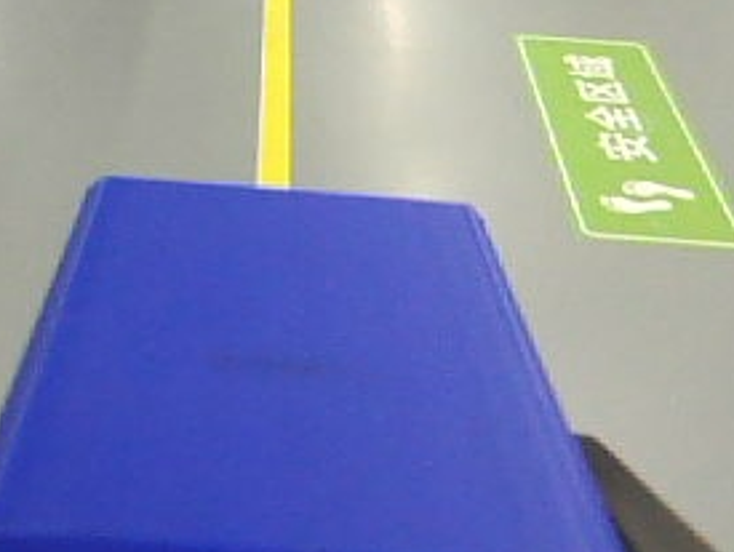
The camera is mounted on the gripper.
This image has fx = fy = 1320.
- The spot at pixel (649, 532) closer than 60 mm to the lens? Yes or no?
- No
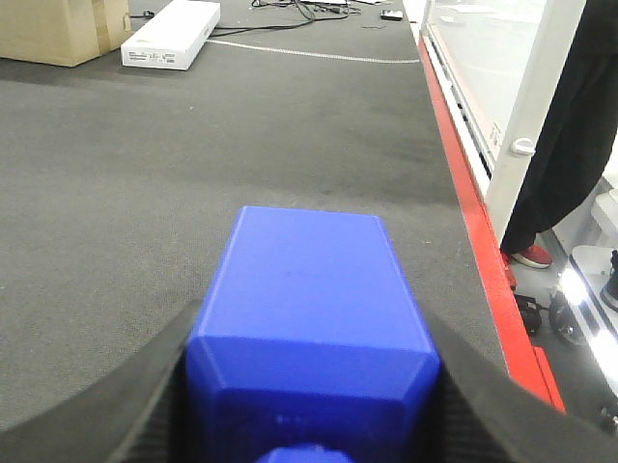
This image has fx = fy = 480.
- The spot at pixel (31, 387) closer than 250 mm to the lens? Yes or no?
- No
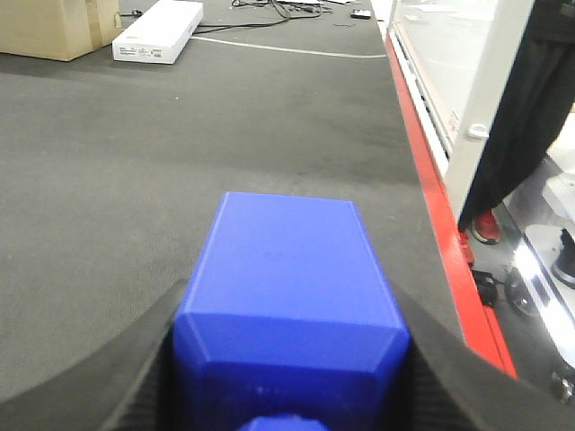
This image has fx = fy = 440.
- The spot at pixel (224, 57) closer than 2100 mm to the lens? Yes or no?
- Yes
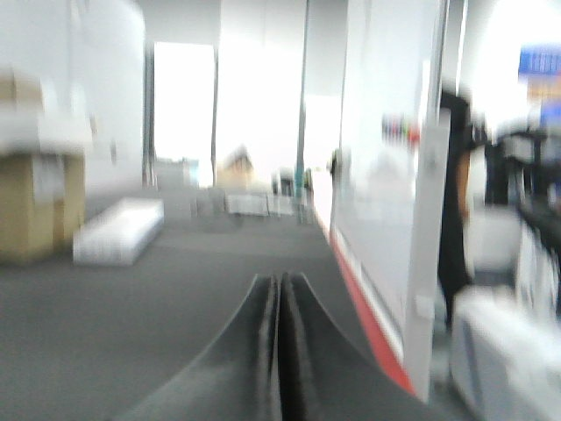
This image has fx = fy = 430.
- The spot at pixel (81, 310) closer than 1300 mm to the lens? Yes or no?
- Yes
